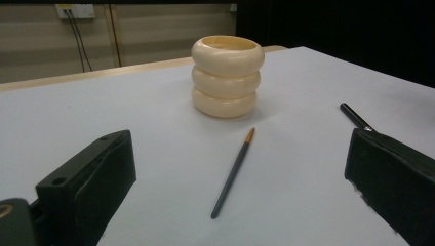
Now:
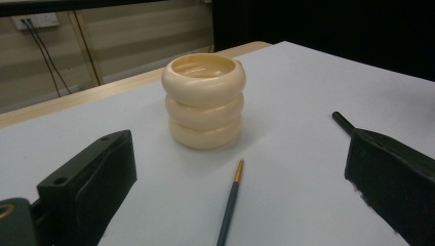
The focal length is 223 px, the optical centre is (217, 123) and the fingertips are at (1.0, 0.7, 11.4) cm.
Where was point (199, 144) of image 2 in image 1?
[217, 111]
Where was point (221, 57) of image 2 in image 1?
[243, 40]
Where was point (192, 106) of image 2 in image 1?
[216, 75]
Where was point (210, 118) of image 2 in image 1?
[230, 88]
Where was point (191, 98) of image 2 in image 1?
[216, 67]
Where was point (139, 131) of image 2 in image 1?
[163, 100]
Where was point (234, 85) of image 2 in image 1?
[253, 60]
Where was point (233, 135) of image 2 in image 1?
[247, 109]
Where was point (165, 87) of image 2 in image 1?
[194, 58]
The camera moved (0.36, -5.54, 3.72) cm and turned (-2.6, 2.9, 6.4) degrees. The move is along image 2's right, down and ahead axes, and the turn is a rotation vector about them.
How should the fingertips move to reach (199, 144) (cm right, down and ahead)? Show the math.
Match in image 1: (217, 111)
Lens distortion: small
Without the rotation = (217, 111) rotated by (2.6, -2.9, -6.4) degrees = (204, 102)
Disparity in y = 102 - 144 = -42 px
Pixels from centre = 102 - 123 = -21 px
Depth = (focal length * move down - pixels from centre * move ahead) / disparity = (223 * (-5.54) - (-21) * 3.72) / (-42) = (-1235.42 - (-78.12)) / (-42) = -1157.3 / (-42) = 27.6 cm
Right of the camera = (x - centre x) * depth / focal length = (199 - 217) * 27.6 / 223 = -2.2 cm
Down from the camera = (y - centre y) * depth / focal length = (144 - 123) * 27.6 / 223 = 2.6 cm
From the fingertips = (right, down, depth) - fingertips = (-2.2, 2.6, 27.6) - (1.0, 0.7, 11.4) = (-3.2, 1.9, 16.2) cm
Would the fingertips close on that exact spot? no
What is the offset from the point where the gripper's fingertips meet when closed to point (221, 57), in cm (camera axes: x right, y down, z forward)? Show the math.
Match in image 1: (243, 40)
Lens distortion: small
Without the rotation = (243, 40) rotated by (2.6, -2.9, -6.4) degrees = (222, 27)
Disparity in y = 27 - 57 = -30 px
Pixels from centre = 27 - 123 = -96 px
Depth = (focal length * move down - pixels from centre * move ahead) / disparity = (223 * (-5.54) - (-96) * 3.72) / (-30) = (-1235.42 - (-357.12)) / (-30) = -878.3 / (-30) = 29.3 cm
Right of the camera ≈ 0.4 cm
Down from the camera ≈ -8.6 cm
From the fingertips = (right, down, depth) - fingertips = (0.4, -8.6, 29.3) - (1.0, 0.7, 11.4) = (-0.6, -9.3, 17.9) cm
Would the fingertips close on that exact spot? no
